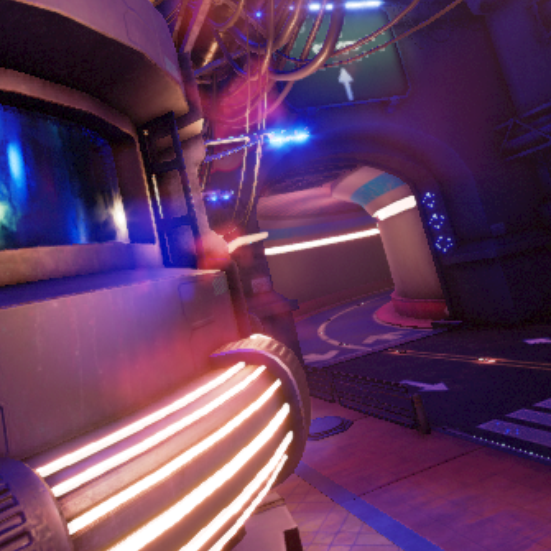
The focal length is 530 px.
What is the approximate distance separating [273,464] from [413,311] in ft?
126

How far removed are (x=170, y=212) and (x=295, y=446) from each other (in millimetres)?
2918

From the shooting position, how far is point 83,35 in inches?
124

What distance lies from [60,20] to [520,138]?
31.1 metres

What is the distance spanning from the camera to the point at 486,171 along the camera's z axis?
30584 mm

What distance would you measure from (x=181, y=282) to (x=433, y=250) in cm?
3282

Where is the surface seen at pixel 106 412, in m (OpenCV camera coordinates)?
(-0.87, 0.67, 2.75)

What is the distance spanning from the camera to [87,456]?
2210 millimetres

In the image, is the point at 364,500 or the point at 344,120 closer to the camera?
the point at 364,500

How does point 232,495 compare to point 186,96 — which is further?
point 186,96

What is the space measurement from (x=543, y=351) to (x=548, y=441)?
986 cm

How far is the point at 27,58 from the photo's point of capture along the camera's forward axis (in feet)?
10.2

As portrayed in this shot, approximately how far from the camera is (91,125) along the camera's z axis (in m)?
4.06

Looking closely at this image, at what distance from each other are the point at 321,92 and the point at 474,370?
1473 cm

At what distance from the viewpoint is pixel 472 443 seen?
14.8 metres

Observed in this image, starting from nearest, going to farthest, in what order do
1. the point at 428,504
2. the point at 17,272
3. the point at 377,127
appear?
1. the point at 17,272
2. the point at 428,504
3. the point at 377,127

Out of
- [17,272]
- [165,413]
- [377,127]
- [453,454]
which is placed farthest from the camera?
[377,127]

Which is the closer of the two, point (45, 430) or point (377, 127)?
point (45, 430)

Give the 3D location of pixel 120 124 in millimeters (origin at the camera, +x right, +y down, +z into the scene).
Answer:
(-1345, -1317, 4309)

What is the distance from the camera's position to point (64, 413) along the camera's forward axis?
8.42ft

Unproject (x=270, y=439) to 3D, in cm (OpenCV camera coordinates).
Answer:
(-5, 89, 316)

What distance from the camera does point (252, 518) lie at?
18.4 ft

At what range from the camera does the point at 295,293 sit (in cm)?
6485
